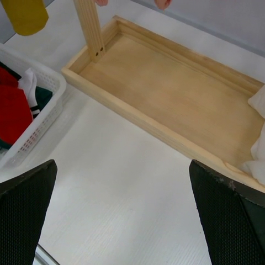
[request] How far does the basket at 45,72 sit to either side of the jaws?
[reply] Left 7 inches.
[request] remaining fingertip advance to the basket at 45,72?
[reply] Approx. 14 inches.
